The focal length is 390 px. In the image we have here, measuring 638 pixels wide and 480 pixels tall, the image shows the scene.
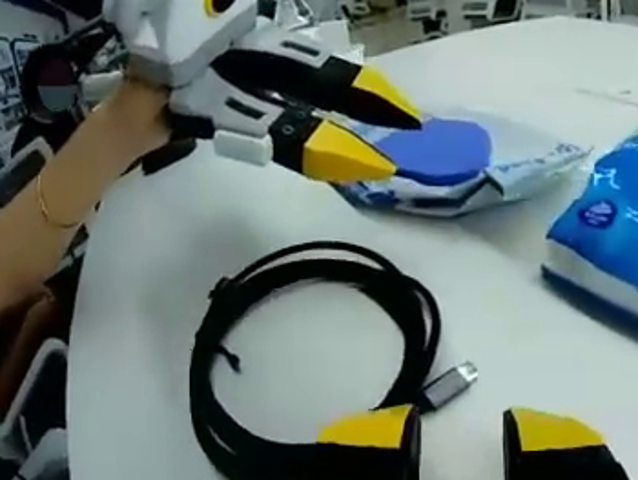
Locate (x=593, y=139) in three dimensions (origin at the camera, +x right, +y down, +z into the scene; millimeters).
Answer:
(217, -85, 248)

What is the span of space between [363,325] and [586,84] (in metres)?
0.393

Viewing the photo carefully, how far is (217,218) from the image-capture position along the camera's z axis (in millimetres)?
341

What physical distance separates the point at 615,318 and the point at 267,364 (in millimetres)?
169

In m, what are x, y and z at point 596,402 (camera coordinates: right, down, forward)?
(0.100, 0.064, 0.109)

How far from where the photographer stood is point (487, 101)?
368 mm

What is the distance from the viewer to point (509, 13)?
2758mm

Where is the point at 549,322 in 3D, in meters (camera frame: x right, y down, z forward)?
(0.100, 0.038, 0.146)

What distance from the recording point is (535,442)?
0.237 ft

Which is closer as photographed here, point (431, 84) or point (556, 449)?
point (556, 449)

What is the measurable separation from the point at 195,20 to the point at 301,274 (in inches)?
5.91

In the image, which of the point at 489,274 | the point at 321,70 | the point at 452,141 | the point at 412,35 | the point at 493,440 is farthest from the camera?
the point at 412,35

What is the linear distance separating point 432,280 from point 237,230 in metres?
0.172

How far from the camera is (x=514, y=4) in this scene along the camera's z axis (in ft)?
8.827

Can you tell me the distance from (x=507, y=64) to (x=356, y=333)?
48.3cm

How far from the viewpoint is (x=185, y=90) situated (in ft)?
0.646

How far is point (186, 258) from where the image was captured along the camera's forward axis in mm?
304

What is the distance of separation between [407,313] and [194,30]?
176 mm

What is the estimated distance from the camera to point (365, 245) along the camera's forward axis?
236mm

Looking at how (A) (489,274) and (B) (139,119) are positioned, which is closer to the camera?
(A) (489,274)

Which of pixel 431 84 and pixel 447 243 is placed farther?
pixel 431 84

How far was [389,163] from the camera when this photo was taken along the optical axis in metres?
0.189

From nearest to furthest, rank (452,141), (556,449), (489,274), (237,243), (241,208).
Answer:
(556,449)
(489,274)
(452,141)
(237,243)
(241,208)
